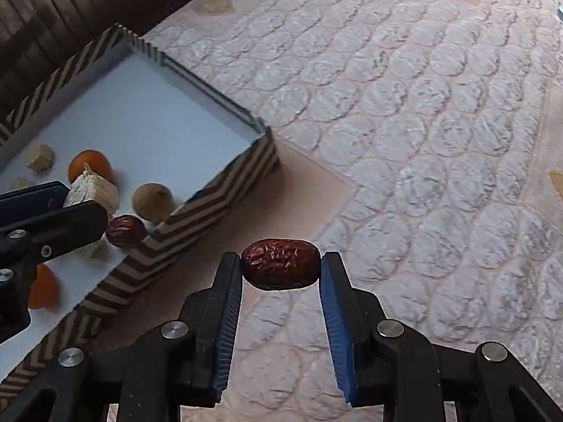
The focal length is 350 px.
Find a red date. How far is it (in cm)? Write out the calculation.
Pixel: (280, 263)
Edge pixels: (280, 238), (280, 290)
Apparent span = 290 − 238 = 52 px
True span ≈ 1.9 cm
Depth = focal length × true span ÷ apparent span = 350 × 1.9 ÷ 52 = 12.8 cm
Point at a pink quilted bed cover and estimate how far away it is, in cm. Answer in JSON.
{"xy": [440, 142], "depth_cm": 20.7}
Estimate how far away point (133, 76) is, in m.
0.30
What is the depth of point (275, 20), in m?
0.30
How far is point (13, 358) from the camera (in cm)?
17.3
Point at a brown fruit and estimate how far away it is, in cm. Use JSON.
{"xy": [153, 201], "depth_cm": 19.7}
